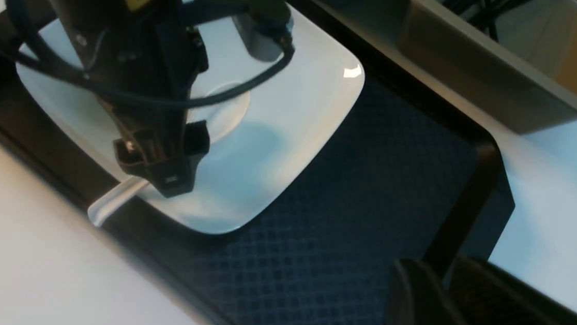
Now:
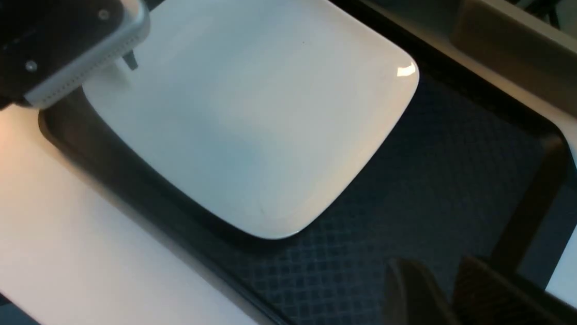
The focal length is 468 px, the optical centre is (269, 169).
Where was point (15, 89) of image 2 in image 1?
moved
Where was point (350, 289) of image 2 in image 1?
[288, 286]
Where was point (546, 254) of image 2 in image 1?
[475, 256]
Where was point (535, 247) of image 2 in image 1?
[465, 249]
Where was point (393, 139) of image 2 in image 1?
[337, 139]
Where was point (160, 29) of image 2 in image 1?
hidden
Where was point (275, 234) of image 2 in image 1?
[216, 229]
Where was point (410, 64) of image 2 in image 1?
[356, 66]
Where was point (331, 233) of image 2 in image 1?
[272, 230]
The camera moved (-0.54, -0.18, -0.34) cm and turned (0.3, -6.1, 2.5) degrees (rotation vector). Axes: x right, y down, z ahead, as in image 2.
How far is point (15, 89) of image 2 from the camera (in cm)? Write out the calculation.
In image 1: it moved, so can't triangulate
Depth by eye ≈ 25.3 cm
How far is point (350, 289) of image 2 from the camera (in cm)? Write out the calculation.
In image 1: (288, 286)
Lens distortion: small
Without the rotation = (288, 286) rotated by (-0.3, 6.1, -2.5) degrees = (344, 288)
Disparity in x = 344 - 350 = -6 px, too small to triangulate
Depth by eye ≈ 36.6 cm
